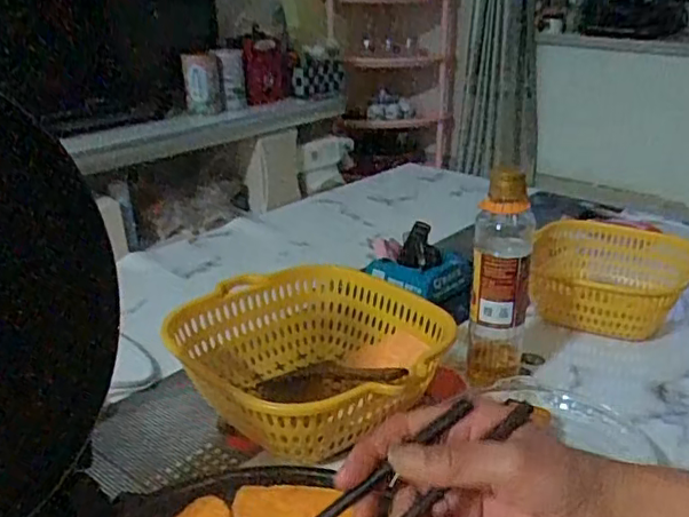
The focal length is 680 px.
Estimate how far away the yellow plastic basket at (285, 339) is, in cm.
64.4
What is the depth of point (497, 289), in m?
0.63
